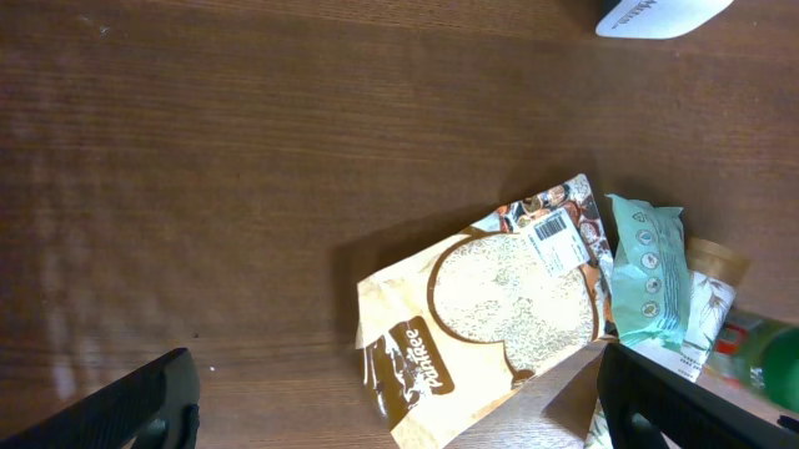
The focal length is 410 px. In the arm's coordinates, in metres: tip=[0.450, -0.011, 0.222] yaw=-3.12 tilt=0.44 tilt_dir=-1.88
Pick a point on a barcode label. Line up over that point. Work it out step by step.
Barcode label: pixel (553, 225)
Going straight down, the gripper lands at: (354, 256)
Offset right in the image ~ 0.162 m
Offset up in the image ~ 0.026 m
Image right, in the arm's axes = (cos(yaw), sin(yaw)) = (cos(-3.12), sin(-3.12)) = (-1.000, -0.022)
Image up, in the arm's axes = (-sin(yaw), cos(yaw)) = (0.022, -1.000)
Move = offset right * image right + offset up * image up = 0.162 * (-1.000, -0.022) + 0.026 * (0.022, -1.000) = (-0.161, -0.030) m
New position = tip + move = (0.450, -0.011) + (-0.161, -0.030) = (0.289, -0.041) m
Distance to move = sqrt((-0.161)**2 + (-0.030)**2) = 0.164 m
Already lined up (within 0.02 m)? 0.164 >= 0.02, so no
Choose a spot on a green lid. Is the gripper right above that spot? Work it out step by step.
Green lid: pixel (778, 357)
Going straight down, the gripper lands at: (354, 256)
Offset right in the image ~ 0.310 m
Offset up in the image ~ -0.071 m
Image right, in the arm's axes = (cos(yaw), sin(yaw)) = (cos(-3.12), sin(-3.12)) = (-1.000, -0.022)
Image up, in the arm's axes = (-sin(yaw), cos(yaw)) = (0.022, -1.000)
Move = offset right * image right + offset up * image up = 0.310 * (-1.000, -0.022) + (-0.071) * (0.022, -1.000) = (-0.312, 0.064) m
New position = tip + move = (0.450, -0.011) + (-0.312, 0.064) = (0.138, 0.053) m
Distance to move = sqrt((-0.312)**2 + 0.064**2) = 0.318 m
Lined up (within 0.02 m)? 0.318 >= 0.02, so no
